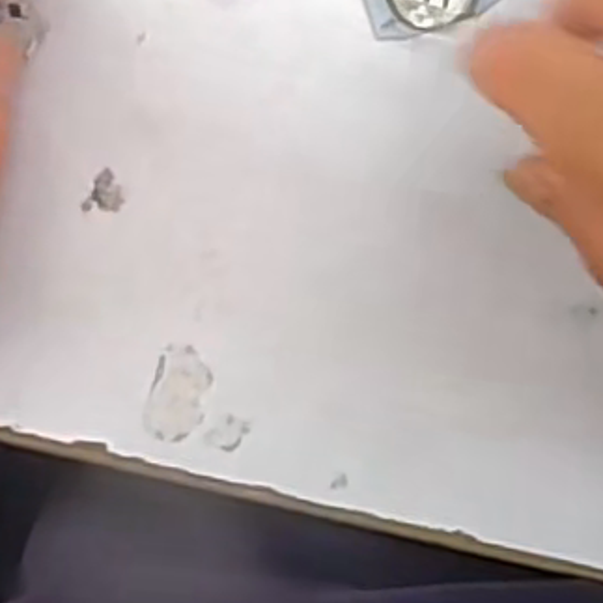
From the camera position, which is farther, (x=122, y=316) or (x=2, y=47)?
(x=122, y=316)

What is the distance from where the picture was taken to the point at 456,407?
0.275 m

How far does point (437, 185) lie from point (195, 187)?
0.056 metres

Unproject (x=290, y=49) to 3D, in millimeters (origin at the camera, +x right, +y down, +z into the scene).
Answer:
(-3, -57, 261)

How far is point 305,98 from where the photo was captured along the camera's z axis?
26.3 cm

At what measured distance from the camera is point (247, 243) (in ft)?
0.882

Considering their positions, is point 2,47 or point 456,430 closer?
point 2,47

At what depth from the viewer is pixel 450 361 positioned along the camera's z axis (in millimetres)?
273

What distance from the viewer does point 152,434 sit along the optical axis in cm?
27.9

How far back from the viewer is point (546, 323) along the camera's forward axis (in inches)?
10.64

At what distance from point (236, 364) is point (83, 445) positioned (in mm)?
41

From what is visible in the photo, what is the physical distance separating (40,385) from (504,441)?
0.110 metres

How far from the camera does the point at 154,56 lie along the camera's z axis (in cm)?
26.3

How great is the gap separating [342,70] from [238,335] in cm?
6.6

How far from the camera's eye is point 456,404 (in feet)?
0.901

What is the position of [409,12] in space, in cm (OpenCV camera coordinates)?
(2.4, -6.5, 25.5)

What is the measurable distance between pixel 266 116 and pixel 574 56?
8.9cm

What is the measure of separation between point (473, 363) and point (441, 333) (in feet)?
0.034

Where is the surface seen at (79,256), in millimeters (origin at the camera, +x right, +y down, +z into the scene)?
(-51, -11, 272)

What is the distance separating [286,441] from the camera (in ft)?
0.915
